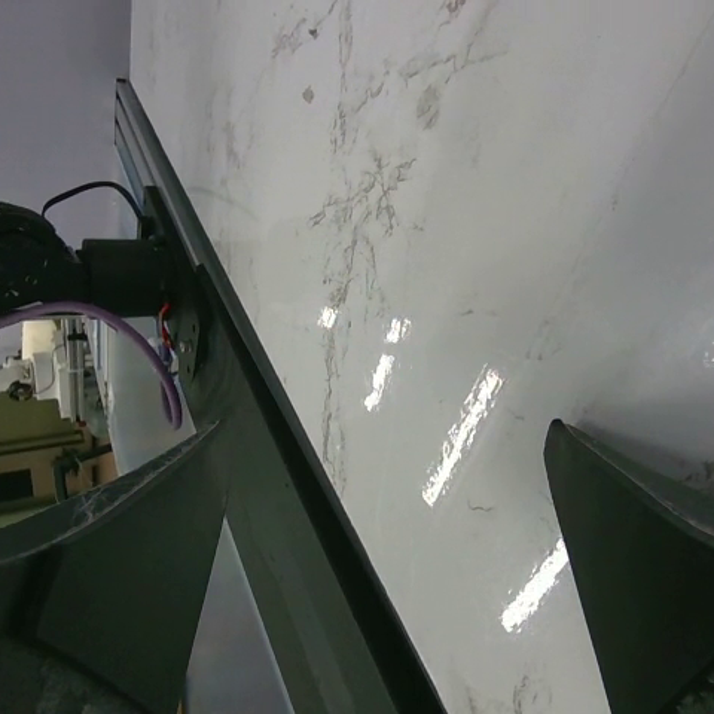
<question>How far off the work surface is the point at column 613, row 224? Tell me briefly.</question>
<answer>Its height is 0.0 cm.</answer>
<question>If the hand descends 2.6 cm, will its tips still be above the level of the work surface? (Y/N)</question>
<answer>Y</answer>
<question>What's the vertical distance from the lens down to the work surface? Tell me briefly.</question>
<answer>The camera is at 11.7 cm.</answer>
